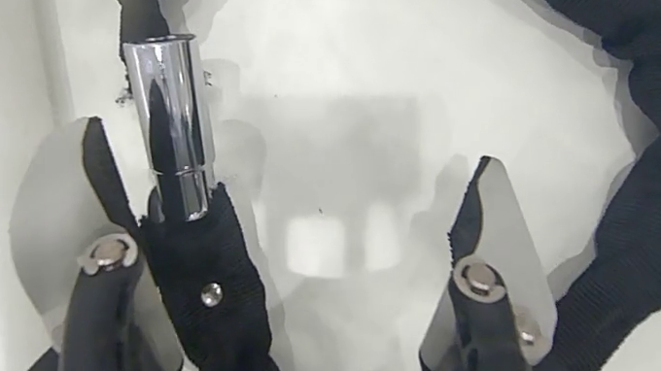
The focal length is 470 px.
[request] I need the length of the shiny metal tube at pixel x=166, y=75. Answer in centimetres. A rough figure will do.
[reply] 5 centimetres
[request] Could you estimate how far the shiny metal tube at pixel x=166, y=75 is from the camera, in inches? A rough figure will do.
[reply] 5 inches
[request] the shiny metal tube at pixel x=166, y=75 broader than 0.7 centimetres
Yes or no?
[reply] yes
